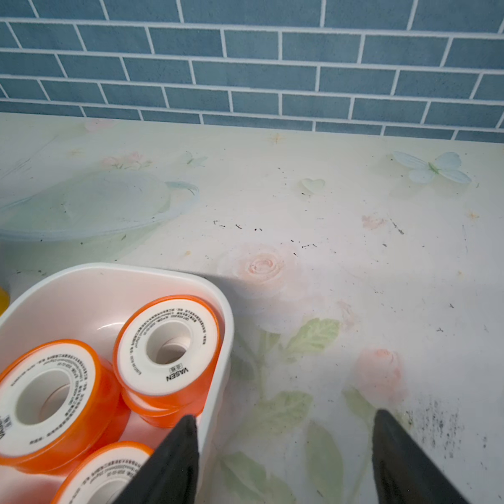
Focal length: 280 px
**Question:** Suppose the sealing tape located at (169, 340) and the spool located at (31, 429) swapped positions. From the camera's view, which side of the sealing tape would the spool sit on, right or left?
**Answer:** right

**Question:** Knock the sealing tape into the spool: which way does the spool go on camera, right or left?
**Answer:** left

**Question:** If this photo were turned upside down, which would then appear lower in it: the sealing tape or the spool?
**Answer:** the sealing tape

